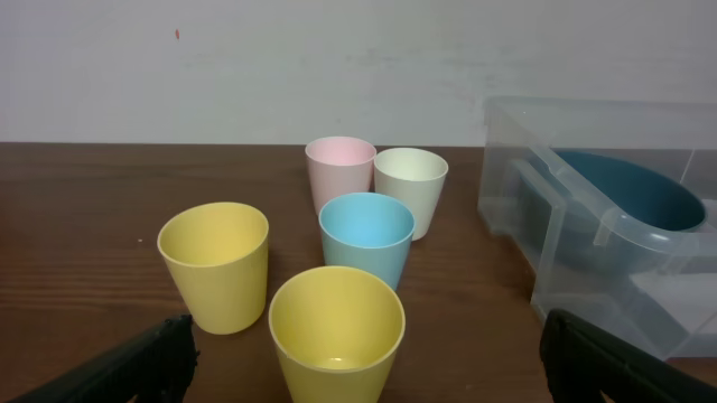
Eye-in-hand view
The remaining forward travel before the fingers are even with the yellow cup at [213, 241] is 18 cm.
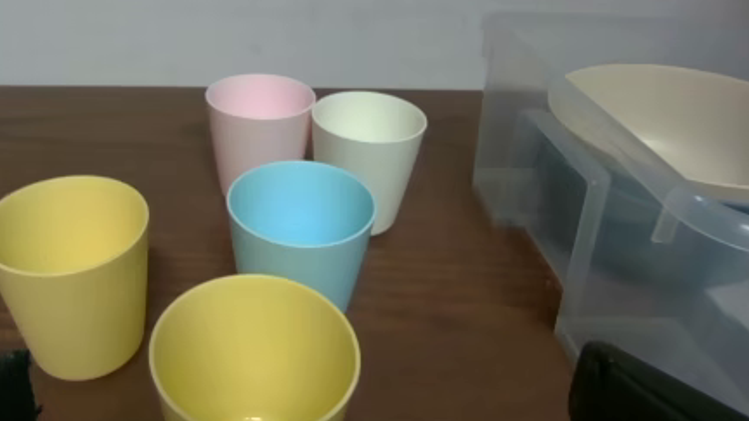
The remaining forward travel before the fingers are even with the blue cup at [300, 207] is 21 cm.
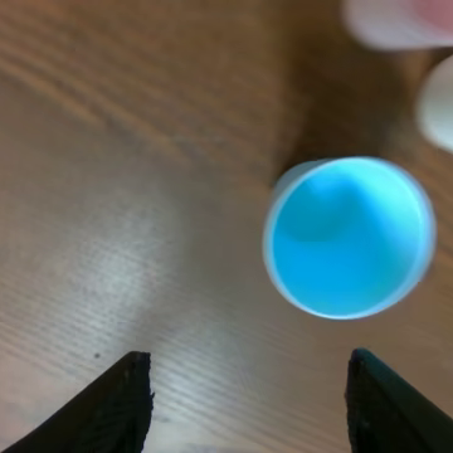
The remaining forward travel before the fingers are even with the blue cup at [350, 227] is 16 cm.
